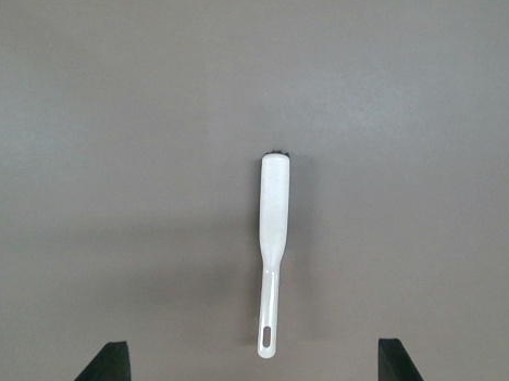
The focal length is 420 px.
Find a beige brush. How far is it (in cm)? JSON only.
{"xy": [273, 225], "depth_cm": 58.2}
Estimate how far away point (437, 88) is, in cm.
60.6
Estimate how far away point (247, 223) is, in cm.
63.0
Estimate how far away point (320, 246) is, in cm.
63.1
